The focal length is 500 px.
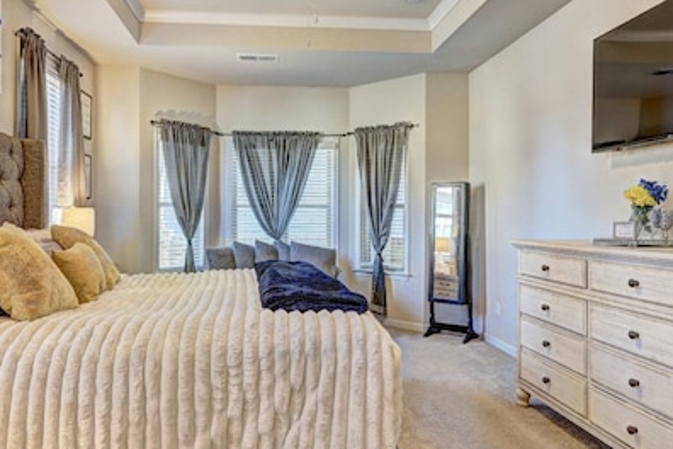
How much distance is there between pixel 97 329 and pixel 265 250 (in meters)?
3.77

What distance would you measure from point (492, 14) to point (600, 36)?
85 cm

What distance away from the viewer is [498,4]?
3548mm

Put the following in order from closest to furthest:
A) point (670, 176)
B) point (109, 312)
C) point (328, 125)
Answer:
point (109, 312)
point (670, 176)
point (328, 125)

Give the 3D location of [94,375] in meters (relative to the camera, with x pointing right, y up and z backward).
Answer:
(-0.70, -0.43, -1.38)

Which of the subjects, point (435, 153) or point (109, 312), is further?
point (435, 153)

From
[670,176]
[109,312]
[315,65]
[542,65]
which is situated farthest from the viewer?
[315,65]

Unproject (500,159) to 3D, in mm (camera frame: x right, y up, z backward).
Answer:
(1469, 603, -4713)

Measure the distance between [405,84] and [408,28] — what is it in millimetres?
910

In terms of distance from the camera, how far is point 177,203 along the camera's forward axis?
5040 mm

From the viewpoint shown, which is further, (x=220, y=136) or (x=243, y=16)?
(x=220, y=136)

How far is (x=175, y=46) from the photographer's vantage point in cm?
419

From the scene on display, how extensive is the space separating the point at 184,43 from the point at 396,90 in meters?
2.34

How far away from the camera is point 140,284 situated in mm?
2580

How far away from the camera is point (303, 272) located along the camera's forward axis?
2.35 m

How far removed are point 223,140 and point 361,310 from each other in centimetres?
419

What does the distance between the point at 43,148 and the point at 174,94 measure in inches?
88.8

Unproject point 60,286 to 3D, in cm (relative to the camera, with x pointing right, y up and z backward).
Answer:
(-107, -24, -184)

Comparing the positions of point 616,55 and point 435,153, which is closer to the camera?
point 616,55

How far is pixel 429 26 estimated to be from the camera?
14.9 feet

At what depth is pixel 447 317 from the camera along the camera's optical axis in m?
5.30

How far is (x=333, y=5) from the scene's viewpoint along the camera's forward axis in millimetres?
4095

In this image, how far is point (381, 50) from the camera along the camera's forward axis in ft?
14.7
